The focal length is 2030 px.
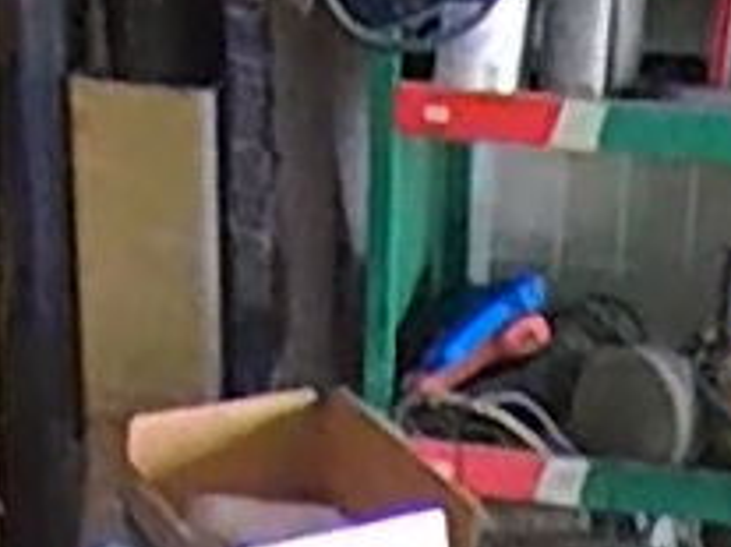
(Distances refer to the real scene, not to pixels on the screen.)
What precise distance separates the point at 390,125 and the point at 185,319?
1.160ft

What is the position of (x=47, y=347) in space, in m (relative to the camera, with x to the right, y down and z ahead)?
(-0.338, 0.079, 2.238)

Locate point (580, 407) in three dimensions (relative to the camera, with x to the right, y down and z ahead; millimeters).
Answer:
(213, 134, 2008)

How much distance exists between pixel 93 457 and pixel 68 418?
2.02 inches

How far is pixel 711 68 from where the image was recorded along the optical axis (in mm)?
1904

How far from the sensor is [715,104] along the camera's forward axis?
1.895 meters

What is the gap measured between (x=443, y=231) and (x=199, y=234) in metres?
0.270

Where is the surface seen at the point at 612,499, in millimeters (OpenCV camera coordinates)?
(245, 225, 2012)

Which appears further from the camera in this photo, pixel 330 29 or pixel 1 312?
pixel 1 312

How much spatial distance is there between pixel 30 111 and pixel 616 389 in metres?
0.655

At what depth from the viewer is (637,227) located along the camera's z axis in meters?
2.321

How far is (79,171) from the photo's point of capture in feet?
6.970

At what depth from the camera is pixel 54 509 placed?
2351 millimetres

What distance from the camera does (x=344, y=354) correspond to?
219.2cm

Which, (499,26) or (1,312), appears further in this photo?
(1,312)

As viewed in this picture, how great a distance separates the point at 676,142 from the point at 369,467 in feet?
1.392

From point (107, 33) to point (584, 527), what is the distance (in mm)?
689

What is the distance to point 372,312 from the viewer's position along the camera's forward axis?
2089 mm

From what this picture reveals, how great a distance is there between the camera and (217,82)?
2.067 meters

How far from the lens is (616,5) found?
6.127ft
